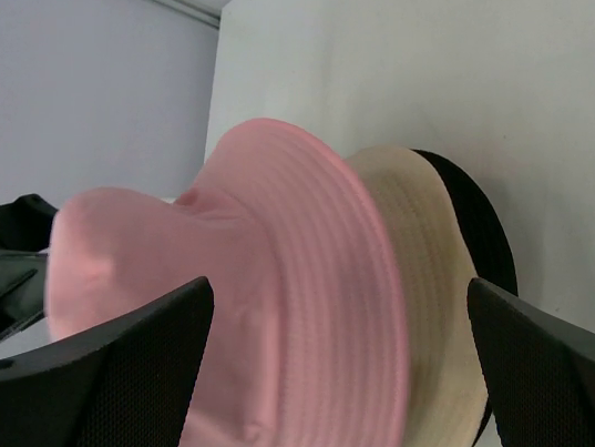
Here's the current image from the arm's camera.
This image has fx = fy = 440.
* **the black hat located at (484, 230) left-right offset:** 0.100 m to the right
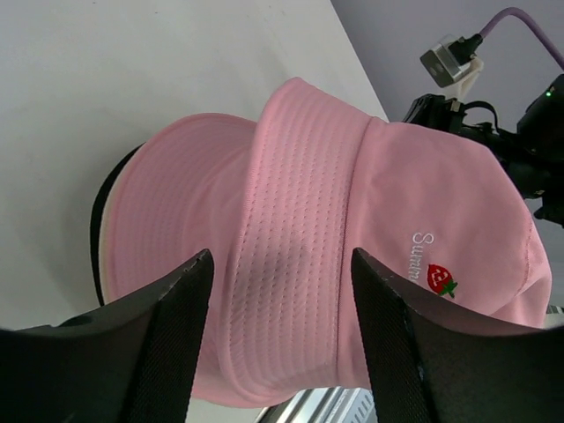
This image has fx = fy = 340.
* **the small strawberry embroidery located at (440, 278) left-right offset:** 0.078 m to the right
